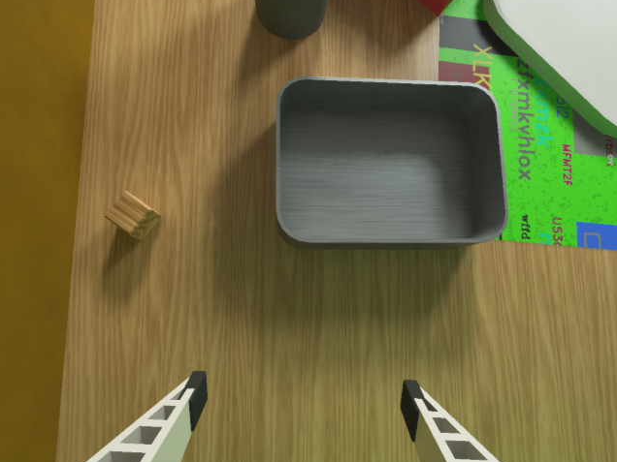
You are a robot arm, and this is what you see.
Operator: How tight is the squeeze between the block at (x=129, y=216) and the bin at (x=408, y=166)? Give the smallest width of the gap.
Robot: 96 mm
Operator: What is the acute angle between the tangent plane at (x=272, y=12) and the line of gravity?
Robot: 2 deg
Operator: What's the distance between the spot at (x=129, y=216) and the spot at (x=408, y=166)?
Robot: 240 mm
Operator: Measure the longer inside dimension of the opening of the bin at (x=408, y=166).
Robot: 176 mm
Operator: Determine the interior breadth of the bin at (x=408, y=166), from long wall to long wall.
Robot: 127 mm
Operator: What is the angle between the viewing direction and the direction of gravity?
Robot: 12 deg
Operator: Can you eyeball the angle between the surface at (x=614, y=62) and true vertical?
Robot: 90 deg
